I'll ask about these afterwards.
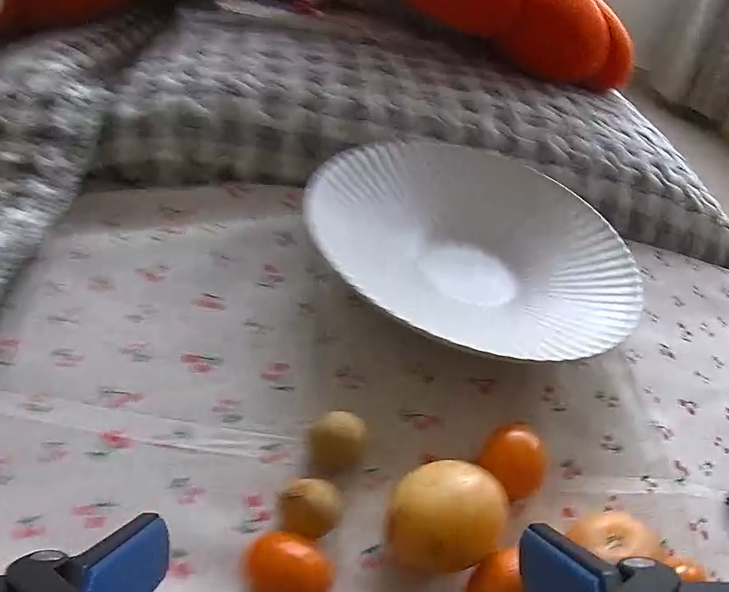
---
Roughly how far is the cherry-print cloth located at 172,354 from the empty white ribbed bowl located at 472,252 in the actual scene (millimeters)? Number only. 208
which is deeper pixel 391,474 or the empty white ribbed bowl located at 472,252 empty white ribbed bowl located at 472,252
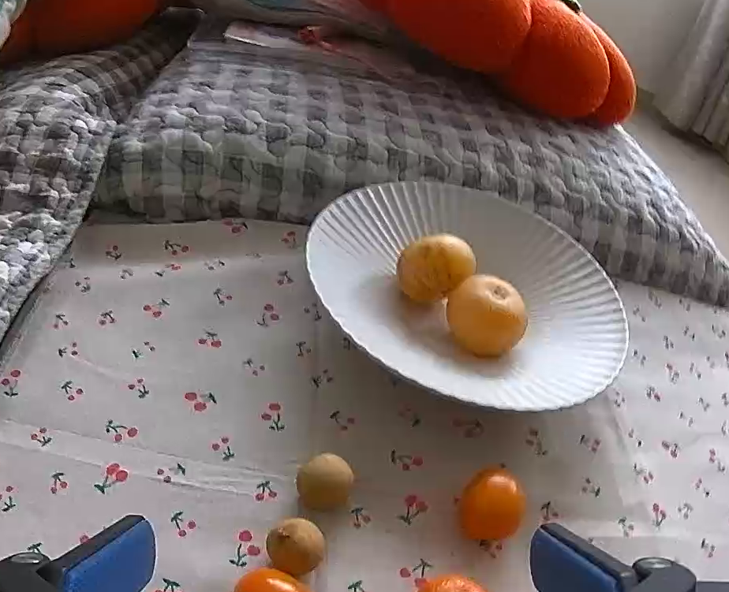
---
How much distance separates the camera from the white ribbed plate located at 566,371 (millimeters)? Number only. 334
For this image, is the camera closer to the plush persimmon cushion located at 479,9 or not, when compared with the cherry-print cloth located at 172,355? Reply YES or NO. NO.
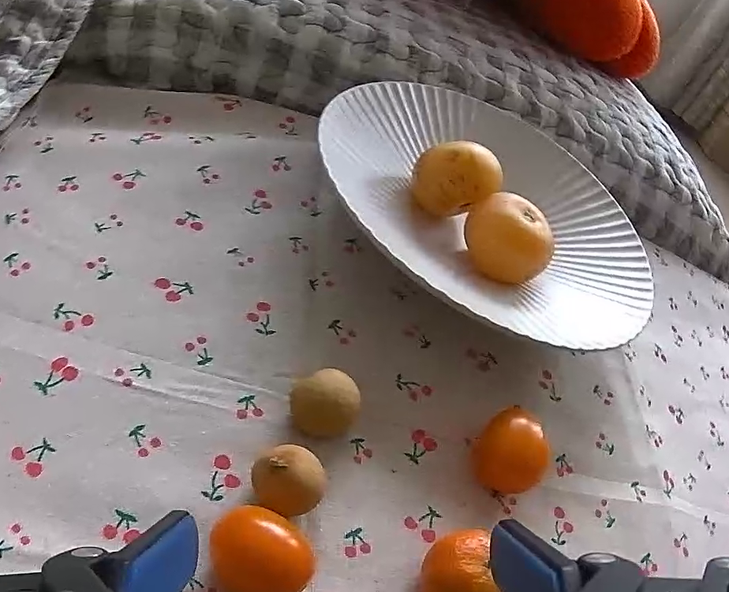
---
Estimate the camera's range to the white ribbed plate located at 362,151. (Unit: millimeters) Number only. 323
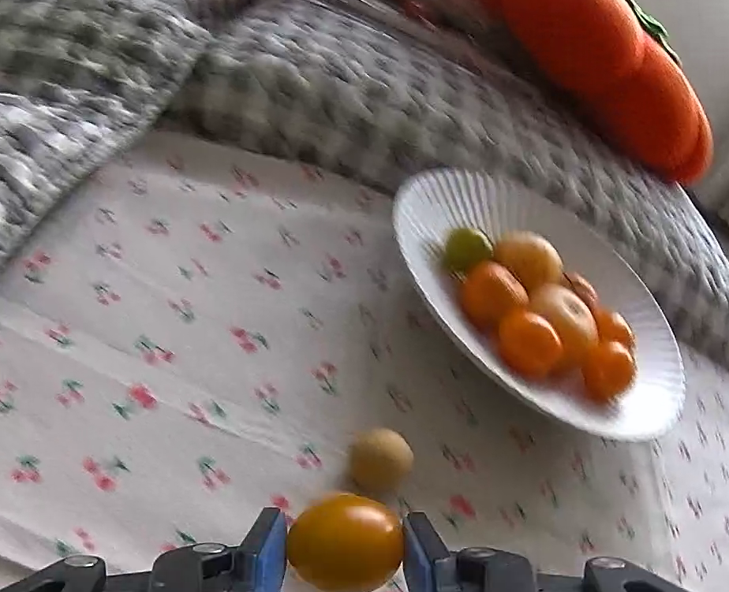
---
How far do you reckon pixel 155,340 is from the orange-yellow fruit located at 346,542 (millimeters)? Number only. 156
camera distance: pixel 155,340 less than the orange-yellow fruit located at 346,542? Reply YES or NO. NO.
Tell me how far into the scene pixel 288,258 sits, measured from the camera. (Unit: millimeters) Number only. 329
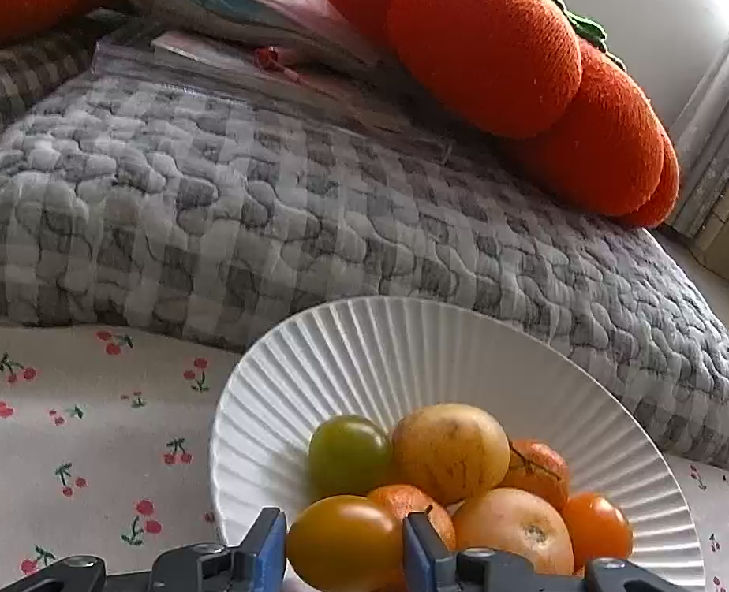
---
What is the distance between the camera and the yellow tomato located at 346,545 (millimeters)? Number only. 139
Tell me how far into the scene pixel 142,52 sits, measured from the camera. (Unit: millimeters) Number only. 336
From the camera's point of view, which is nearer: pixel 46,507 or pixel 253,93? pixel 46,507
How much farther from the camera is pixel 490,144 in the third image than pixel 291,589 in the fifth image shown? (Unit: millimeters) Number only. 231
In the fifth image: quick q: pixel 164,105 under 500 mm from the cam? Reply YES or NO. YES.
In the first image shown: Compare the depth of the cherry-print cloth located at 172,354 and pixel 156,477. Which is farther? cherry-print cloth located at 172,354
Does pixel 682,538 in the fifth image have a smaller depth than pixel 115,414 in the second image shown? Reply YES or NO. YES.
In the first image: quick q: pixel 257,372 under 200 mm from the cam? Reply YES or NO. NO.
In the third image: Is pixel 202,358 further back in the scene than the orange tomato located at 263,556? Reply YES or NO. YES.
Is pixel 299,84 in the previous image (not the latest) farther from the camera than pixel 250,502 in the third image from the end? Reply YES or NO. YES.
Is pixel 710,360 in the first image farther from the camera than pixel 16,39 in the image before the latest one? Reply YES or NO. YES.
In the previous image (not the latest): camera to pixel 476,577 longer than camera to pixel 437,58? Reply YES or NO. NO.
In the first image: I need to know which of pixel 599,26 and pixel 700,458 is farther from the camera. pixel 599,26
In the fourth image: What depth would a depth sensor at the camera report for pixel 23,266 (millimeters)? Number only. 253
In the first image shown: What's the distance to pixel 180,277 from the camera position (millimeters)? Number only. 339
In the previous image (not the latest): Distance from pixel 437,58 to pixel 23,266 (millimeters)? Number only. 381
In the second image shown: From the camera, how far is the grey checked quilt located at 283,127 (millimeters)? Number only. 427
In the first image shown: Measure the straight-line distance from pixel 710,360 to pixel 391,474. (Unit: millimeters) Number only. 273
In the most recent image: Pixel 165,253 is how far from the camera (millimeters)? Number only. 247
